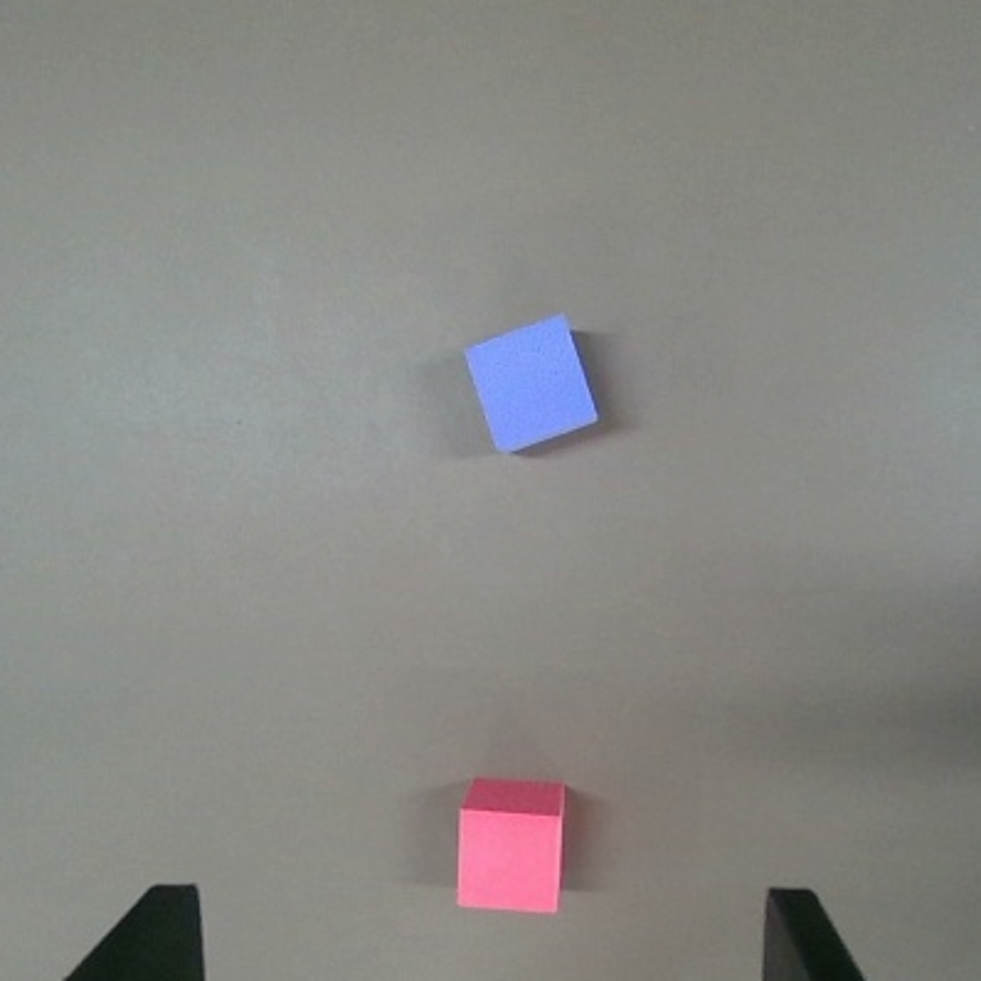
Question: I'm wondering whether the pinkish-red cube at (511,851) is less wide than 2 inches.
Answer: no

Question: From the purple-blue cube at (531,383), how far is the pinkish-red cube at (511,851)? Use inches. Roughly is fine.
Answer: Around 11 inches.

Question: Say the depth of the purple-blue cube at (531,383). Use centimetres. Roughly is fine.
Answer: It's 54 centimetres away.

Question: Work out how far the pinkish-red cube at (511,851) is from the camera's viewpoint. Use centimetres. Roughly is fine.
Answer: That's 57 centimetres.

